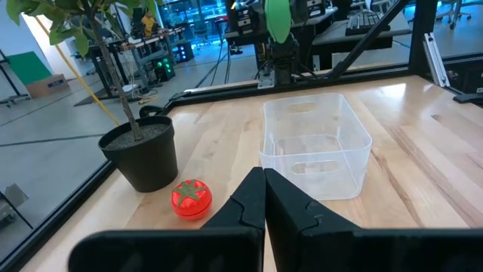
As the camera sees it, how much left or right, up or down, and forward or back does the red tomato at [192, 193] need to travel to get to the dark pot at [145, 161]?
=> left 8.2cm, up 3.8cm, forward 4.9cm
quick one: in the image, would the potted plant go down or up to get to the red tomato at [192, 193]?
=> down
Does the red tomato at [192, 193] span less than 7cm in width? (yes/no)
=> yes
